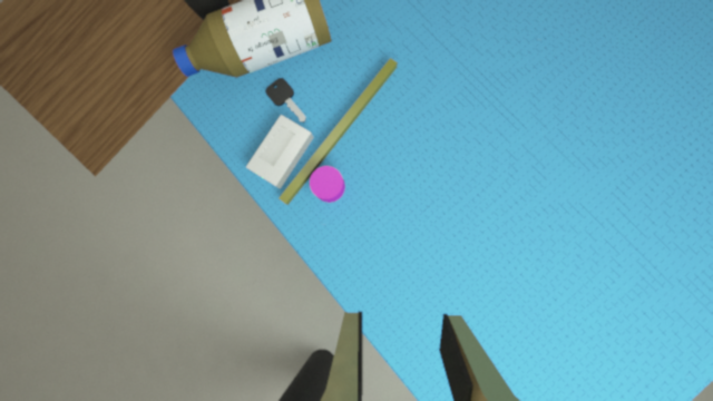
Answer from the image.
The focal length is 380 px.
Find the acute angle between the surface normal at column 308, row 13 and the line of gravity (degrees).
35 deg.
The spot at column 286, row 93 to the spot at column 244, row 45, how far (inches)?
3 inches.
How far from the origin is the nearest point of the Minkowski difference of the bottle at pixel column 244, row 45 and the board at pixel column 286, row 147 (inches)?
2 inches.
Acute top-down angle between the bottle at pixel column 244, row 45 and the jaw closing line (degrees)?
22 deg.
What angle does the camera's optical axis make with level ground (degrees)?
81 deg.
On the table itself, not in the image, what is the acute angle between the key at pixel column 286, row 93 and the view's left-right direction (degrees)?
51 deg.
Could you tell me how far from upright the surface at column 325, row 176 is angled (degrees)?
90 deg.
